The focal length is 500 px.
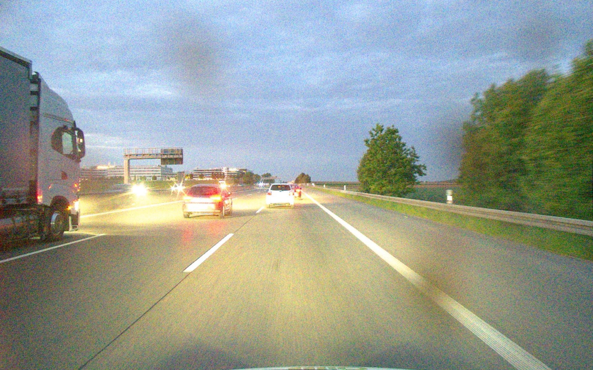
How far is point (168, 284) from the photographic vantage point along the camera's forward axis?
7.61 metres

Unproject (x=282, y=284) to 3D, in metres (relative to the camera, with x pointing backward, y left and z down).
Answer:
(-7.71, 0.30, 1.52)

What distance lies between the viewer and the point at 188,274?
8370 millimetres

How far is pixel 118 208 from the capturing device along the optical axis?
27.6 m

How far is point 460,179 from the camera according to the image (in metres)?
27.9

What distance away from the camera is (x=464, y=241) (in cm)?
1354

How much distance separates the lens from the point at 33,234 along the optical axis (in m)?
11.3

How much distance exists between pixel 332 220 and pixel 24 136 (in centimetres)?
1291

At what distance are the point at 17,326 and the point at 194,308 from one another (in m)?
1.91

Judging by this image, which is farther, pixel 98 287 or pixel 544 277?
pixel 544 277

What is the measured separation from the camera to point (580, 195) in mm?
15233

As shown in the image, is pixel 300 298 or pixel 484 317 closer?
pixel 484 317

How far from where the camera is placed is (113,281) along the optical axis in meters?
7.83

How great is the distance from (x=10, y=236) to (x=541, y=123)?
53.7 ft

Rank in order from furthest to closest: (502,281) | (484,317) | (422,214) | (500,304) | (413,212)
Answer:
1. (413,212)
2. (422,214)
3. (502,281)
4. (500,304)
5. (484,317)

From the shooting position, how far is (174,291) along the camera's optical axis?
702cm

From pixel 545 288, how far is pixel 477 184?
1746 centimetres

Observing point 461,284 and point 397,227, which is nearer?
point 461,284

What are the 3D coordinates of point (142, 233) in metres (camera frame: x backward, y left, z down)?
(-15.09, 4.80, 1.50)

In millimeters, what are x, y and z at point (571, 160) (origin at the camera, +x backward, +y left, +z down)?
(-15509, -8392, -639)

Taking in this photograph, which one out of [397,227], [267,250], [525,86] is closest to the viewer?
[267,250]

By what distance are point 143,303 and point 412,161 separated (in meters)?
48.1

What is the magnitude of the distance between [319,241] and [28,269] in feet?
23.2
